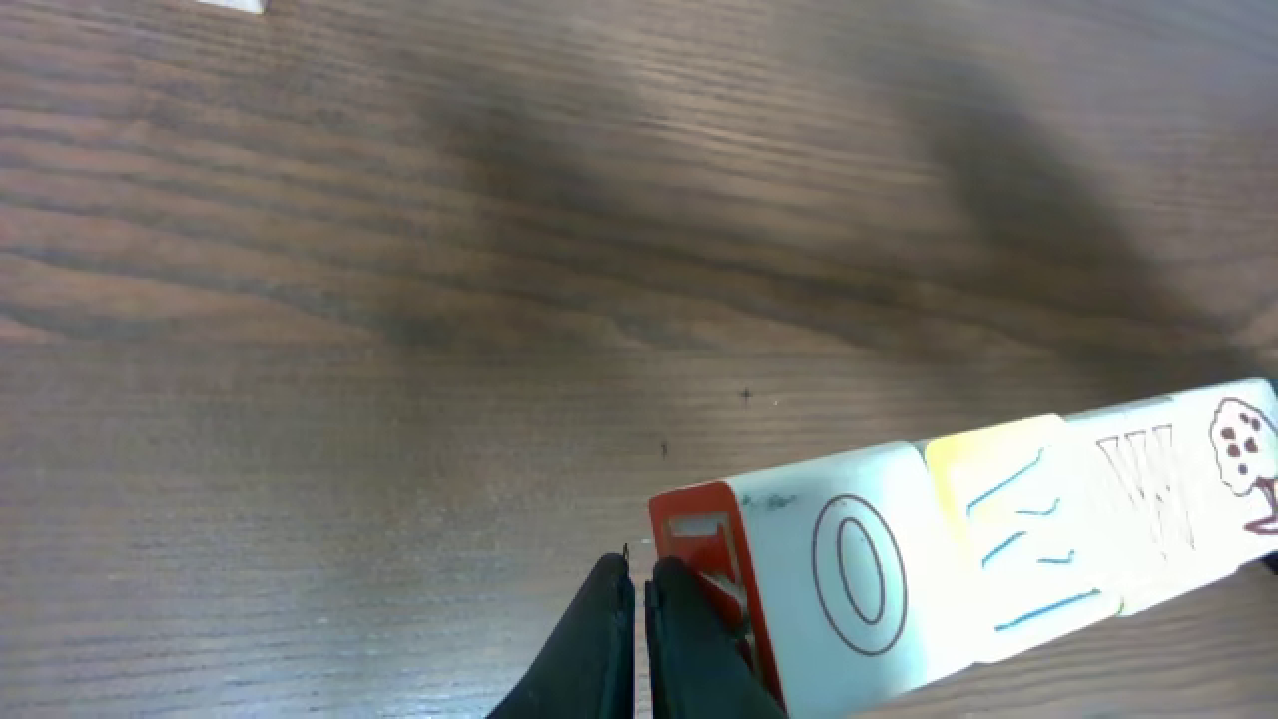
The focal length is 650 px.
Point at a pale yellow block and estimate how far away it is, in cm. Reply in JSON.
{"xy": [1019, 530], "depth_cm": 9.3}
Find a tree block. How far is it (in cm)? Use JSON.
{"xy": [1245, 450], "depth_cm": 11.6}
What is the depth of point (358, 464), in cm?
19.7
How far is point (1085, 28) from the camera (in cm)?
35.4
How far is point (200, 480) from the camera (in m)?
0.183
